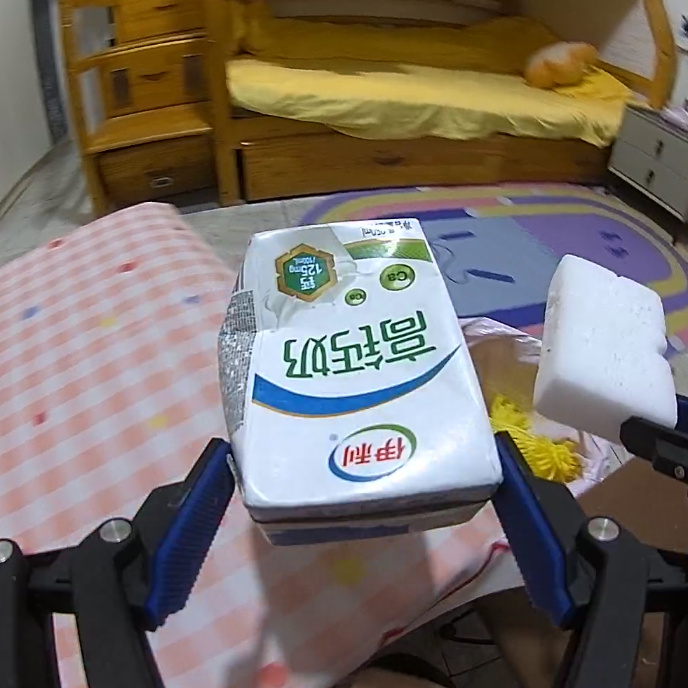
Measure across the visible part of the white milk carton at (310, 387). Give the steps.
Real span ≈ 6.9 cm
Opposite edges: (222, 404), (470, 357)
Span in pixels = √((470 - 222)² + (404 - 357)²) = 252 px
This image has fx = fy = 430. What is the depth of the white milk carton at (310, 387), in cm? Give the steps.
Distance from the camera = focal length × real span / span in pixels = 430 × 6.9 / 252 = 11.8 cm
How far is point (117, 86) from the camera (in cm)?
117.2
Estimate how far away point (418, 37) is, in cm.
198.9
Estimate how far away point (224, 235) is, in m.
1.169
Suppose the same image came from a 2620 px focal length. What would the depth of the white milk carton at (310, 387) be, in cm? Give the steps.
Distance from the camera = focal length × real span / span in pixels = 2620 × 6.9 / 252 = 71.7 cm
